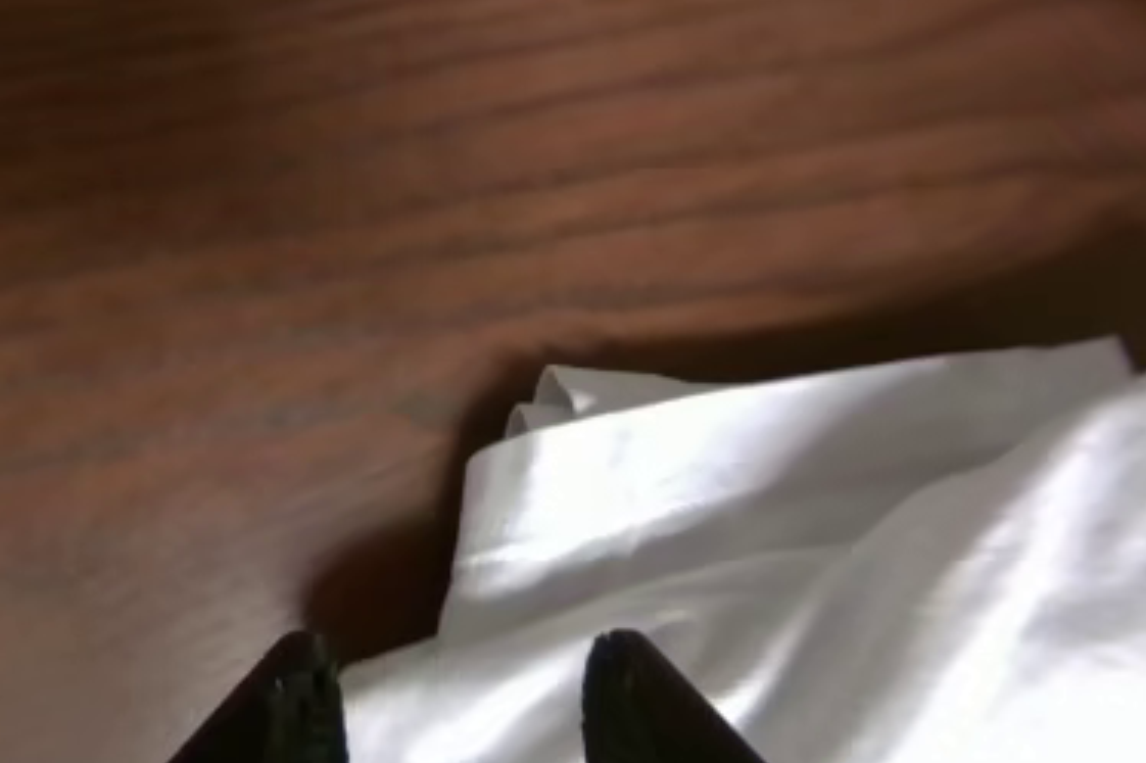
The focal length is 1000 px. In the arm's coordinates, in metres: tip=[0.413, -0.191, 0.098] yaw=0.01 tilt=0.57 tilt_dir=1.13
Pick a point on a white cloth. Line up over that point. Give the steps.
White cloth: at (951, 577)
Spot straight below the gripper: (318, 524)
Offset right in the image ≈ 0.106 m
Offset up in the image ≈ -0.005 m
Image right, in the arm's axes = (cos(yaw), sin(yaw)) = (cos(0.01), sin(0.01)) = (1.000, 0.010)
Image up, in the arm's axes = (-sin(yaw), cos(yaw)) = (-0.010, 1.000)
Move = offset right × image right + offset up × image up = 0.106 × (1.000, 0.010) + (-0.005) × (-0.010, 1.000) = (0.106, -0.004) m
New position = tip + move = (0.413, -0.191) + (0.106, -0.004) = (0.519, -0.195) m
Distance to move = √(0.106² + (-0.004)²) = 0.106 m
Already lined up (within 0.02 m)? 0.106 ≥ 0.02, so no
